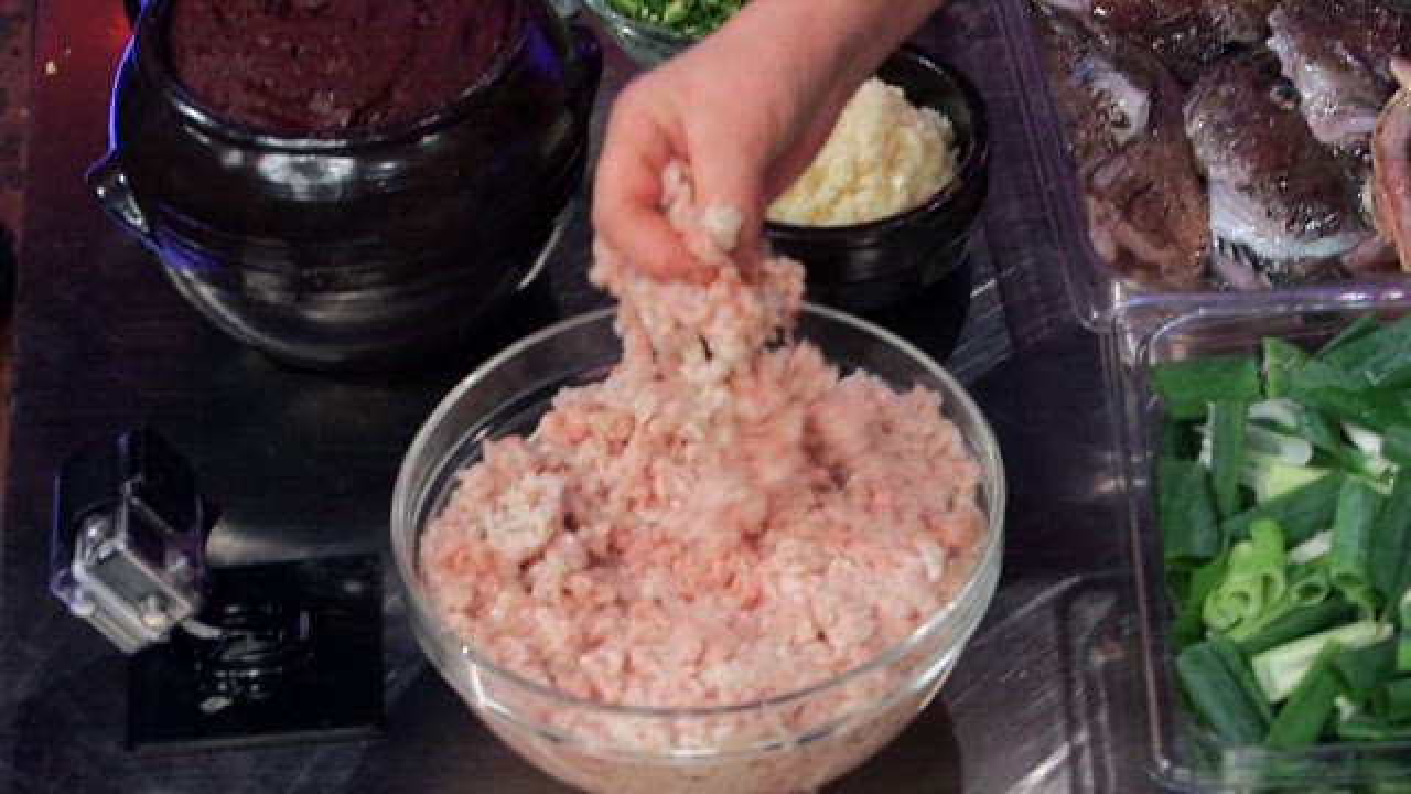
> Can you estimate how long the chopped green onion near (1306, 651) is?
close to 0.05 m
> What's the real length of the black plastic base, longest dimension?
About 0.11 m, I think.
> Quick one: is the pink minced meat near (708, 506) under 0.1 m wide? Write 1 for yes and 0 for no.
0
> How far does the pink minced meat near (708, 506) lie from the point of view of this shot?
It's 1.03 m away.
